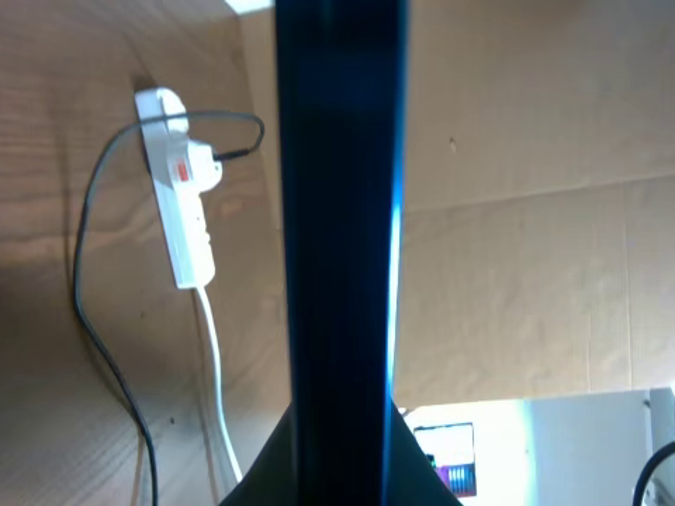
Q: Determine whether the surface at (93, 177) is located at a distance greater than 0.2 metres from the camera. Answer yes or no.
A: yes
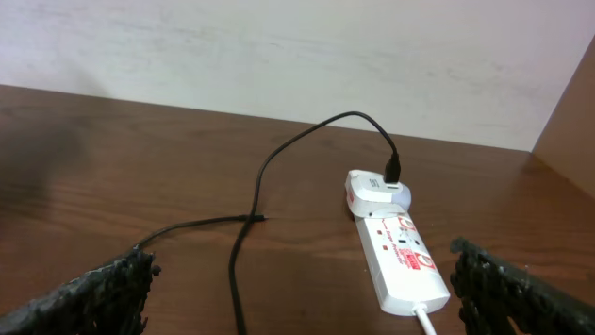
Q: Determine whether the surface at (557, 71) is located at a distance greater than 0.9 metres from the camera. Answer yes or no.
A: no
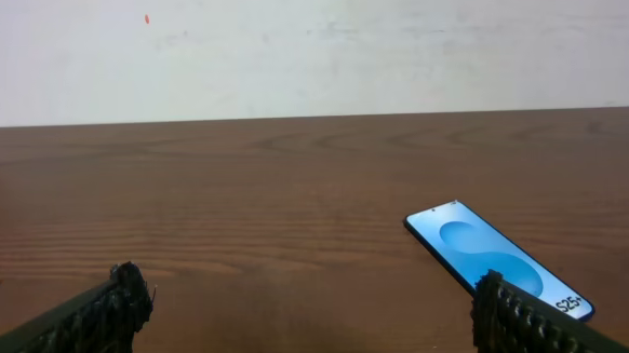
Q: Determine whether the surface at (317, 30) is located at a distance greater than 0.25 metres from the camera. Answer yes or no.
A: yes
